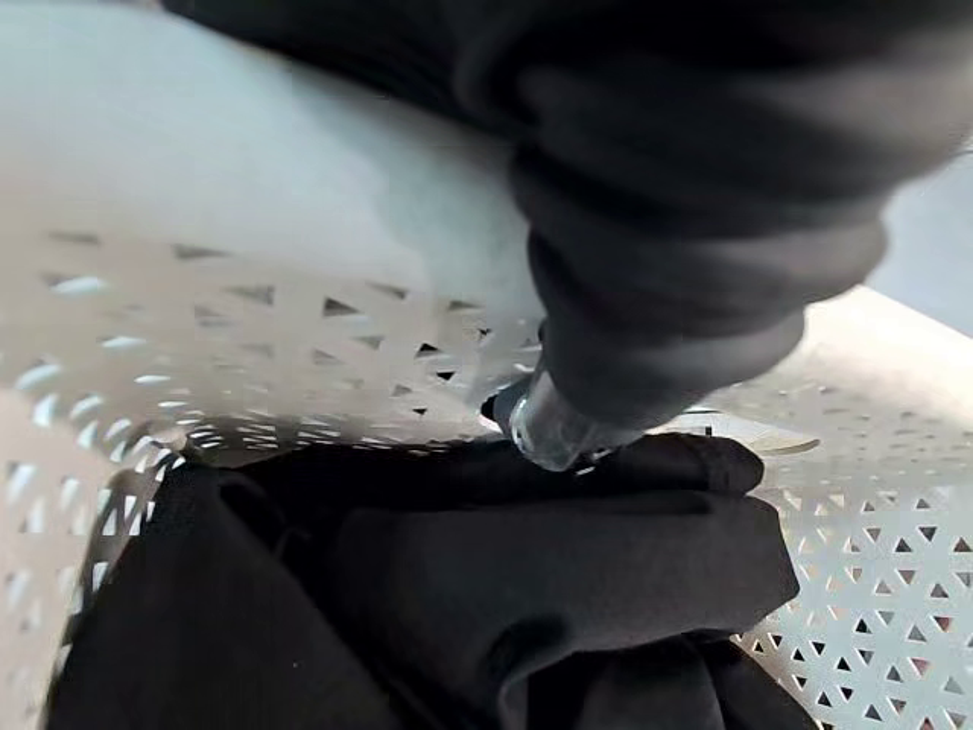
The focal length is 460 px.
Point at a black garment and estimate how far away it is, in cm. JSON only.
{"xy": [320, 589], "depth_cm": 11.8}
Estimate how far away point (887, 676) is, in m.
0.191
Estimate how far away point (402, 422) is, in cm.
12.2
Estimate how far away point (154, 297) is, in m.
0.063
